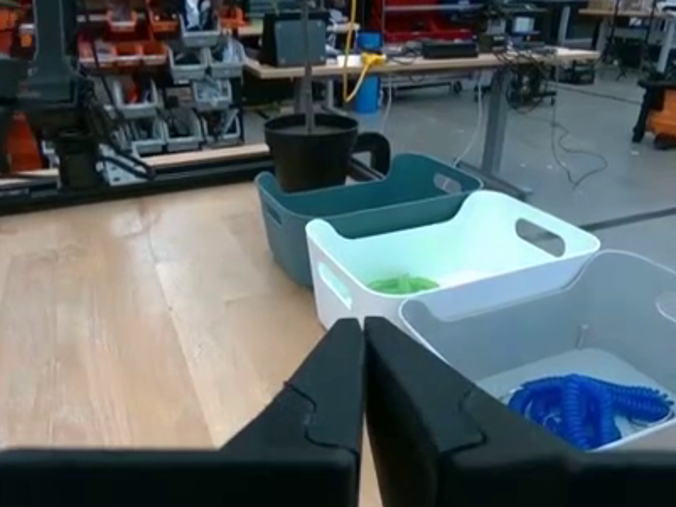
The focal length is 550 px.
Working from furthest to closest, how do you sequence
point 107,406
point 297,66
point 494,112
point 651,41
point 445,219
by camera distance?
1. point 651,41
2. point 494,112
3. point 297,66
4. point 445,219
5. point 107,406

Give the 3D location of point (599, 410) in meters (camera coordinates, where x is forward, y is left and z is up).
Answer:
(0.327, -0.151, -0.091)

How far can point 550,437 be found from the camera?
63mm

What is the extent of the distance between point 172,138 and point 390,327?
2.35 m

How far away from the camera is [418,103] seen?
4.67 meters

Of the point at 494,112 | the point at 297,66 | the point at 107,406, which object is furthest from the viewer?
the point at 494,112

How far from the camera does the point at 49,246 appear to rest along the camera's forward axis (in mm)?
577

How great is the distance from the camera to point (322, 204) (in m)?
0.59

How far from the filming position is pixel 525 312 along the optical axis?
15.18 inches

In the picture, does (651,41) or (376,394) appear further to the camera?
(651,41)

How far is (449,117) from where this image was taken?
419.8cm

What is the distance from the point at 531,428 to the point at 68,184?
28.81 inches

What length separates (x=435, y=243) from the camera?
0.50 meters

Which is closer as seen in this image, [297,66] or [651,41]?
[297,66]

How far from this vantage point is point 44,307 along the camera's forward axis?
46.8 cm

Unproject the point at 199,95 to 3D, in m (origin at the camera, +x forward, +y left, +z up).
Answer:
(2.260, 0.586, 0.669)

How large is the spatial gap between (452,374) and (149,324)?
0.41 meters

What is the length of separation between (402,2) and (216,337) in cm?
356.8

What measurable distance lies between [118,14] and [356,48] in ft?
3.72

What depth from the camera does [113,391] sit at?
14.61 inches

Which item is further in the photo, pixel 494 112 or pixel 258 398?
pixel 494 112

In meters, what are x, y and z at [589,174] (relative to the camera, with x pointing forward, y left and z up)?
(3.339, -1.494, 0.475)

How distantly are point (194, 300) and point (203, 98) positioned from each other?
6.438 feet
